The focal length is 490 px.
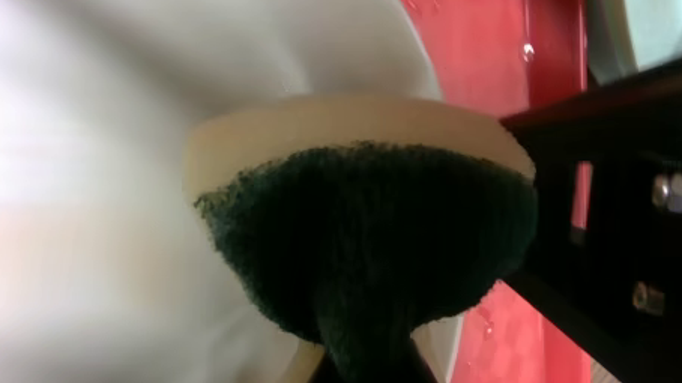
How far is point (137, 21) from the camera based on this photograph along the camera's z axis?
0.09m

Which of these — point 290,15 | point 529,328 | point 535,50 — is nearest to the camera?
point 290,15

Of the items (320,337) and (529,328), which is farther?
(529,328)

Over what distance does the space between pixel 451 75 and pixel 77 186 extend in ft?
0.34

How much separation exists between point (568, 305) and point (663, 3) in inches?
8.39

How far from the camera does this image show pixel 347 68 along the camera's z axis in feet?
0.37

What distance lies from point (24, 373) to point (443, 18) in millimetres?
130

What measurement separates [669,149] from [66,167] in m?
0.10

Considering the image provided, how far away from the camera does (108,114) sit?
9.1 cm

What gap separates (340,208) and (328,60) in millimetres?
45

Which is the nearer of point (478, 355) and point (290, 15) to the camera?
point (290, 15)

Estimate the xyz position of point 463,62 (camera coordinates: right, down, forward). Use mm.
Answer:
(38, -40, 148)

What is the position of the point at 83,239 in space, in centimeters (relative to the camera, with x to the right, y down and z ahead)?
(-4.7, 0.9, 9.2)

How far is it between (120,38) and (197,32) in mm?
14

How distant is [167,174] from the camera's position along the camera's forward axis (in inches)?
3.89

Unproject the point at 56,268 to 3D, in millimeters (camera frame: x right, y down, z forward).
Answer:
(-51, 14, 90)

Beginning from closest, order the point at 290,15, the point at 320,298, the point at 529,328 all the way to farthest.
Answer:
1. the point at 320,298
2. the point at 290,15
3. the point at 529,328

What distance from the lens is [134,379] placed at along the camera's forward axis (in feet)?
0.34

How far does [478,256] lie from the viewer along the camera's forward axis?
3.31 inches

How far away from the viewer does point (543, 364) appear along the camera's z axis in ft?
0.69

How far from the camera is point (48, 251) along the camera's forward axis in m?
0.09

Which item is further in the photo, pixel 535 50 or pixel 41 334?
pixel 535 50

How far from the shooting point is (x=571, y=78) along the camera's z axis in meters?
0.17
